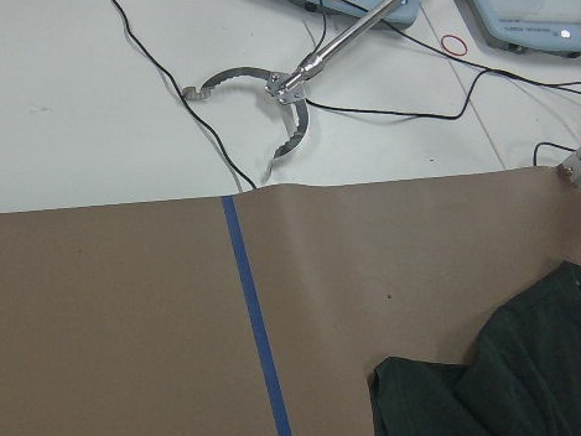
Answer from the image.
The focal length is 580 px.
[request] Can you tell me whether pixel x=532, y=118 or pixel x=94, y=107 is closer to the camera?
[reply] Pixel x=94, y=107 is nearer the lens.
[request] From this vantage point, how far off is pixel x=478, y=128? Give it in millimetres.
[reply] Somewhere near 798 mm.
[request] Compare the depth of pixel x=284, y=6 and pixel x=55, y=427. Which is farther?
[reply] Pixel x=284, y=6 is more distant.
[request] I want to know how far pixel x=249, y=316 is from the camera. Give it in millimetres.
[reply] 455 mm, roughly.
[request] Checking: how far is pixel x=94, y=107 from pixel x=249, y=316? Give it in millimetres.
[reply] 342 mm or so.
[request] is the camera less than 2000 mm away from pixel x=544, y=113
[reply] yes
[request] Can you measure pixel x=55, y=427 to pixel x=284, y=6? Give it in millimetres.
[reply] Looks like 648 mm.
